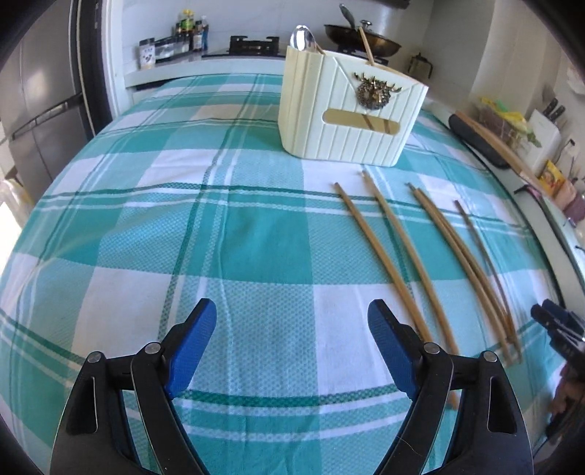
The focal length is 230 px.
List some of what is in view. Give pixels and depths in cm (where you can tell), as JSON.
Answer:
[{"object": "green-and-white checked cloth", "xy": [219, 237], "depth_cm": 16.8}, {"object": "cream ribbed utensil holder", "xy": [347, 120], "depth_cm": 21.3}, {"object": "fridge", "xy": [40, 120]}, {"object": "metal spoon", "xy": [303, 37]}]

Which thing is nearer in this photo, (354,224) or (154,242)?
(154,242)

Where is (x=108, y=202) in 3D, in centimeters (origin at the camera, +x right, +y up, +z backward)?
(-18.7, 4.1, -17.5)

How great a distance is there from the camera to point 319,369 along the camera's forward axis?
119 mm

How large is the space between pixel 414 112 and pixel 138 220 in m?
0.31

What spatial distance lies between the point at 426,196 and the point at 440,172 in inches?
4.61

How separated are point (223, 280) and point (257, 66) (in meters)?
0.62

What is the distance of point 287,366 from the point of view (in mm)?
118

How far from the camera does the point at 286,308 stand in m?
0.14

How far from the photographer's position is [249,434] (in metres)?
0.09

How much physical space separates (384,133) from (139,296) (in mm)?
287

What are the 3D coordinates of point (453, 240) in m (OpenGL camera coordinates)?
(0.180, 0.002, -0.203)

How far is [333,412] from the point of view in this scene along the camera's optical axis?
0.10 m

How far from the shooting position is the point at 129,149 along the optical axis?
23.5cm

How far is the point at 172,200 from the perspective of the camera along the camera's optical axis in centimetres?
18.6

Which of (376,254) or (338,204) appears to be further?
(338,204)

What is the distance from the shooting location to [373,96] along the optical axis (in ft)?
0.61

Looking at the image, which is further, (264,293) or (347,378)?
(264,293)
